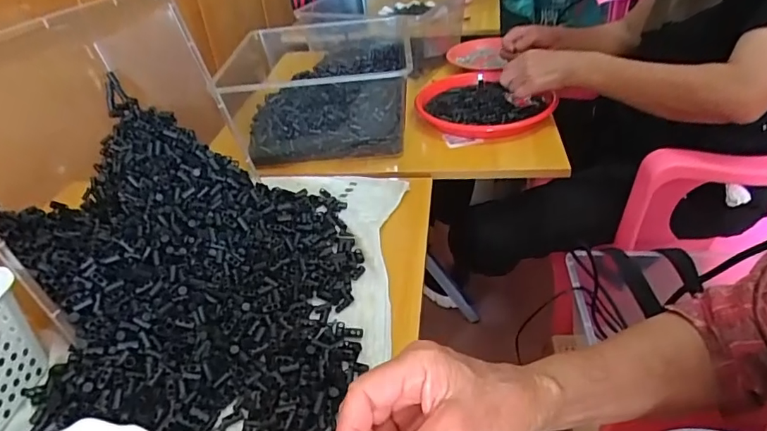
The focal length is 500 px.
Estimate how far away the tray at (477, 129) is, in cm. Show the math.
Edge pixels: (414, 103), (558, 103)
Actual size ≈ 26.1 cm
Size in pixels = 558 - 414 = 144 px
Distance from the camera = focal length × actual size / size in pixels = 500 × 26.1 / 144 = 90.6 cm
